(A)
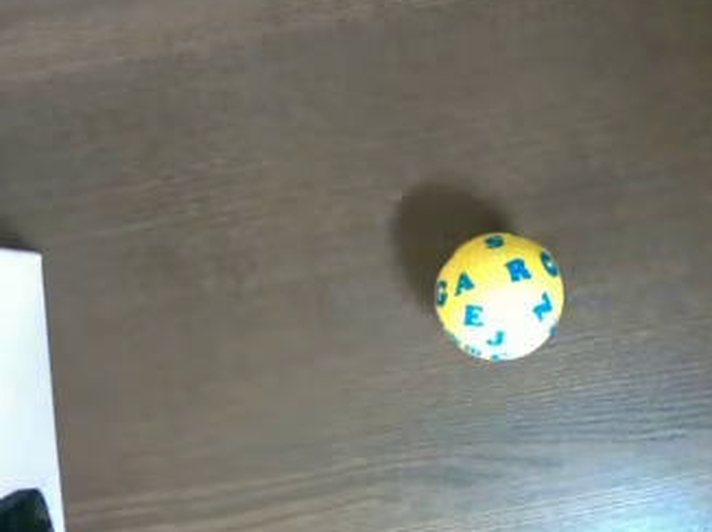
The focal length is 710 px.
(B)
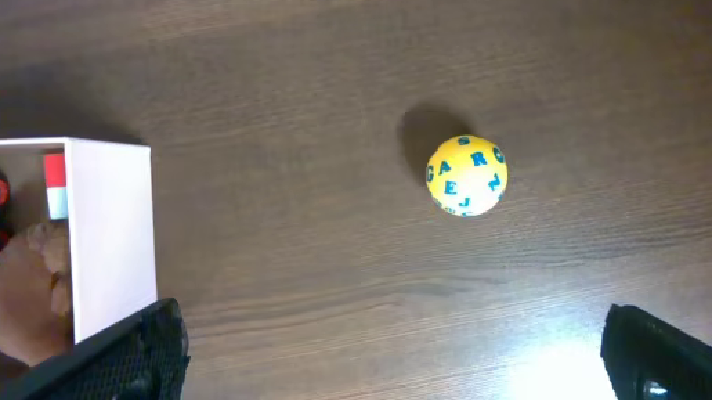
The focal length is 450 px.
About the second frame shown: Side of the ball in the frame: right.
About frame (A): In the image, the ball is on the right.
